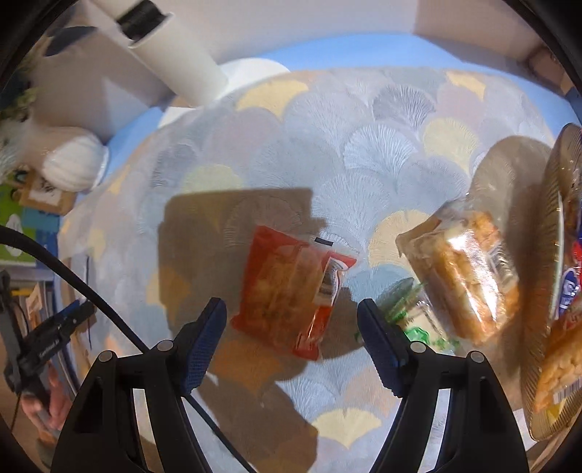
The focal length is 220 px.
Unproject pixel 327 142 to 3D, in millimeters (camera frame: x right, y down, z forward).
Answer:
(27, -69, 141)

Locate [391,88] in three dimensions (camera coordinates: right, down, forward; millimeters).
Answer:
(80, -120, 129)

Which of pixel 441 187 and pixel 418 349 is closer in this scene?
pixel 418 349

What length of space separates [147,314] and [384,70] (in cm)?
30.1

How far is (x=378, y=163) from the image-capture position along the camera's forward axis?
136mm

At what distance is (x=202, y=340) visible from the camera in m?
0.08

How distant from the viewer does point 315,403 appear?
0.13 metres

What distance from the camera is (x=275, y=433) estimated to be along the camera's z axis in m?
0.14

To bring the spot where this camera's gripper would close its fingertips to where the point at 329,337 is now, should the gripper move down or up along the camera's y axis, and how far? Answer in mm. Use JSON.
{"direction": "down", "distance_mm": 24}

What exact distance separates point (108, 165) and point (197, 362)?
0.33 m

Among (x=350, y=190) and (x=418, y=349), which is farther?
(x=350, y=190)

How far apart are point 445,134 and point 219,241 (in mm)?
189

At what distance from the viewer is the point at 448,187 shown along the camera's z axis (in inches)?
4.87

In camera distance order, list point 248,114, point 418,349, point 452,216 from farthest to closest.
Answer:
point 248,114, point 452,216, point 418,349

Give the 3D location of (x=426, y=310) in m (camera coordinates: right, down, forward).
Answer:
(0.080, 0.038, 0.109)

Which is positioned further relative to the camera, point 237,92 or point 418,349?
point 237,92

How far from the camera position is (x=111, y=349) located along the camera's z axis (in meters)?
0.19

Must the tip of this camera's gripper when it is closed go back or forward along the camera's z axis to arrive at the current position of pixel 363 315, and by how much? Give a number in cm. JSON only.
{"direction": "back", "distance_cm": 3.0}

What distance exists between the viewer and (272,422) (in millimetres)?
139

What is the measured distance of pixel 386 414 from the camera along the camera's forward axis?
0.12 meters

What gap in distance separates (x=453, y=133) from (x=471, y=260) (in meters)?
0.10

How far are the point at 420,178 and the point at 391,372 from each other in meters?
0.12

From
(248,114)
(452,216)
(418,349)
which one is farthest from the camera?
(248,114)

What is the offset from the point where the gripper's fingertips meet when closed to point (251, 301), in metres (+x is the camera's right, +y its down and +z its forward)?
(-0.022, -0.003, -0.001)

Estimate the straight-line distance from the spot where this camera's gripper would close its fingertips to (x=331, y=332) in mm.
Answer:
34

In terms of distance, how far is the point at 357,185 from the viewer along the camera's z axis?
0.14 meters

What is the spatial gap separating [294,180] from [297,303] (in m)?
0.08
